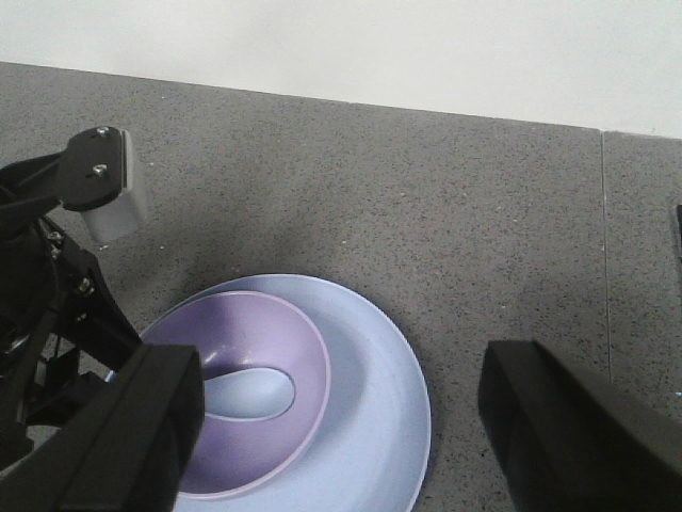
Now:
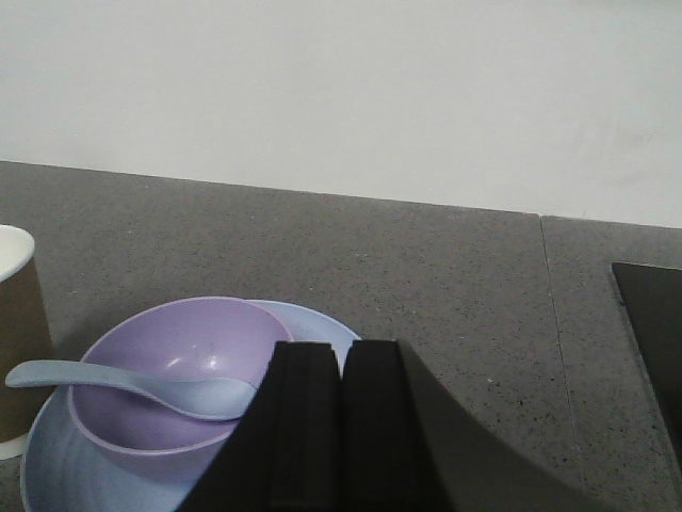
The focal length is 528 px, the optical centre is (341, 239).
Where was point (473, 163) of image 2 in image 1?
[530, 73]
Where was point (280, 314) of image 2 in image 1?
[313, 289]
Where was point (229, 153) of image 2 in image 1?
[248, 57]
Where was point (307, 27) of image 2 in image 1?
out of view
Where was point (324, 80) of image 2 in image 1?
out of view
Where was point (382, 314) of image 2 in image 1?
[419, 276]
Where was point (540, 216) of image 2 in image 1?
[602, 131]
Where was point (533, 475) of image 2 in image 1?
on the gripper
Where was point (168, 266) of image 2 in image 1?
[196, 211]
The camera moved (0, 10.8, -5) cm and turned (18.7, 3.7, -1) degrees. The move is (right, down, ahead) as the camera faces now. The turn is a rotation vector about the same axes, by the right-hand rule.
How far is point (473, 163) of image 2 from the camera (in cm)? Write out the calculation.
Same point in image 1: (530, 73)
Lens distortion: small
Corrected for the turn = (530, 73) rotated by (-18.7, -3.7, 1) degrees = (486, 255)
Parallax in y = 255 - 163 = 92 px
Pixels from centre = 255 - 239 = 16 px
Depth = (focal length * move down - pixels from centre * move ahead) / parallax = (528 * 10.8 - 16 * (-5)) / 92 = (5702.4 - (-80)) / 92 = 5782.4 / 92 = 62.9 cm
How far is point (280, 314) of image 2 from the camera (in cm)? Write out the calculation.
Same point in image 1: (313, 289)
Lens distortion: small
Corrected for the turn = (313, 289) rotated by (-18.7, -3.7, 1) degrees = (272, 475)
Parallax in y = 475 - 314 = 161 px
Pixels from centre = 475 - 239 = 236 px
Depth = (focal length * move down - pixels from centre * move ahead) / parallax = (528 * 10.8 - 236 * (-5)) / 161 = (5702.4 - (-1180)) / 161 = 6882.4 / 161 = 42.7 cm
